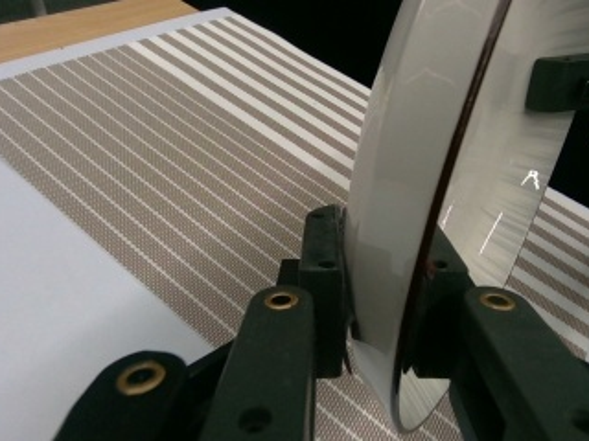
z offset pixel column 514, row 272 from pixel column 457, row 116 (cm): 21.7
z offset pixel column 190, row 201 from pixel column 129, row 313 (cm): 5.5
z offset pixel column 219, row 125 from pixel column 472, row 28 (cm): 27.1
pixel column 142, row 190 observed depth (cm): 27.4
